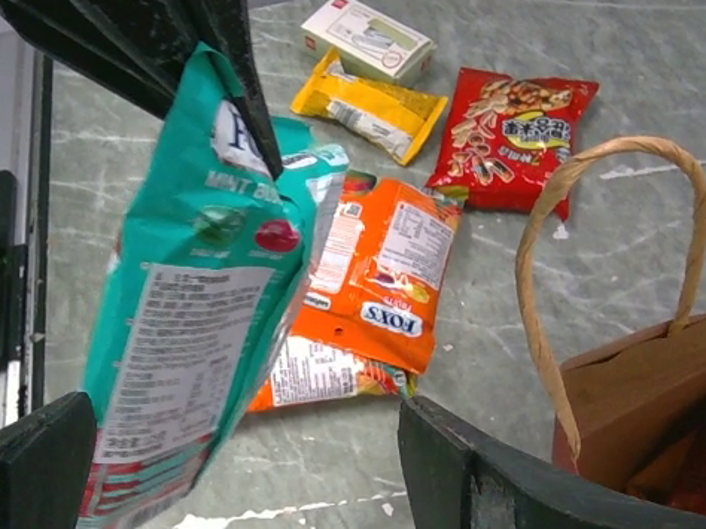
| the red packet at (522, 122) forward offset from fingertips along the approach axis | 14 in |
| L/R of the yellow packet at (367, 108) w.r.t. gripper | right |
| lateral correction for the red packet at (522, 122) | right |
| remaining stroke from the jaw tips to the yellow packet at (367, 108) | 15 in |
